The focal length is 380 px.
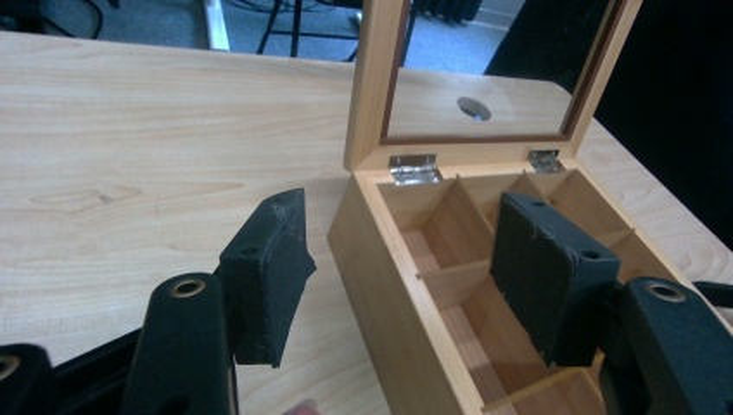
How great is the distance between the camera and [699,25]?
1095 millimetres

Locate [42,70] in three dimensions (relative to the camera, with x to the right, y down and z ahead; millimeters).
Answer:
(-272, -116, 313)

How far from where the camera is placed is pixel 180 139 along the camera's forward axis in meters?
0.310

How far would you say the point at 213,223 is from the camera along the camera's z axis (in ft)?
0.883

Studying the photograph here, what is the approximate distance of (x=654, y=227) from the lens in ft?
1.465

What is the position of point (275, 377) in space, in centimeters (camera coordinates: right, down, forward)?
(-5.3, 9.9, 21.8)

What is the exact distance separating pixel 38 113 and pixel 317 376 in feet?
0.942

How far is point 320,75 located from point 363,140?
23.6cm

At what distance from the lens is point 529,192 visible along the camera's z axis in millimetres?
297

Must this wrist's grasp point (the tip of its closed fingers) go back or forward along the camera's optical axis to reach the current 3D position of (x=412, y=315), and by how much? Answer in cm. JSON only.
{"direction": "forward", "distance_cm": 8.0}

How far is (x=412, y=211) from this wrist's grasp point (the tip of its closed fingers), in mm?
170

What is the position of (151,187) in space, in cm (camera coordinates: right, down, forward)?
(-15.7, -1.5, 27.3)

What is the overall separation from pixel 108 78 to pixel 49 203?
14.3 centimetres

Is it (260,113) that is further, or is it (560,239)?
(260,113)

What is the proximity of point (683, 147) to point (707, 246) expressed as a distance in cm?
90.6

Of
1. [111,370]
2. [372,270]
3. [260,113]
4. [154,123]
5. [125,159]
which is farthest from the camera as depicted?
[260,113]

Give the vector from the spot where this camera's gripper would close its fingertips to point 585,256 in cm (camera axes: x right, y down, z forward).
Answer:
(3.4, 0.2, -4.0)

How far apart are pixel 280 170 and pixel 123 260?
13.5 centimetres

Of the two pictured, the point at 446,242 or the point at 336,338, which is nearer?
the point at 336,338

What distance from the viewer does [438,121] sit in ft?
0.871

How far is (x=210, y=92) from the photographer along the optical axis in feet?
1.177

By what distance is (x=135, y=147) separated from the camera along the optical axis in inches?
11.48

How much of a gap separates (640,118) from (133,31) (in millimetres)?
1794

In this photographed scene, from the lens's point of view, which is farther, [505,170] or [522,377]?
[505,170]

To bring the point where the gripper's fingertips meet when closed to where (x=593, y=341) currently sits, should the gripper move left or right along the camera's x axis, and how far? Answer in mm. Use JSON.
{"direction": "right", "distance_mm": 37}

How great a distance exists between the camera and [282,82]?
404 mm

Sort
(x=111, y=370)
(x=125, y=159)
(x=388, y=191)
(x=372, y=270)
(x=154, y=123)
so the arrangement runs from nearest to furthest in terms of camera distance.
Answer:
(x=111, y=370), (x=372, y=270), (x=388, y=191), (x=125, y=159), (x=154, y=123)
